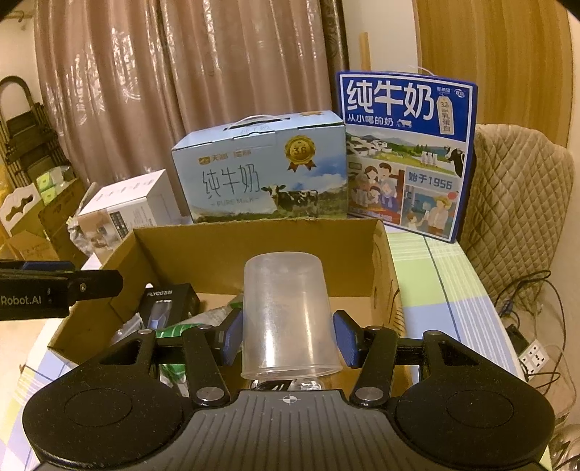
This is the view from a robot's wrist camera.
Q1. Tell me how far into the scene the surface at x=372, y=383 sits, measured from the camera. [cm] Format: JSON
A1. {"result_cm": 6.1}

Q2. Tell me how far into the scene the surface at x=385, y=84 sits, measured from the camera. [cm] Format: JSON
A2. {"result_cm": 33.7}

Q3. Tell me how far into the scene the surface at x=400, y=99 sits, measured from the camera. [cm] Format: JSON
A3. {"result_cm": 33.8}

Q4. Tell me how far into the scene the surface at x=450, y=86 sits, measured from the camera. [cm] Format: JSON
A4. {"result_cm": 27.9}

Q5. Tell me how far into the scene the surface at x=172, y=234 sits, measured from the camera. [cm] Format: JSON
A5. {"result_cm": 33.4}

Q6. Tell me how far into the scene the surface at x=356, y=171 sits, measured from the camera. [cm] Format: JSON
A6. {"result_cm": 46.0}

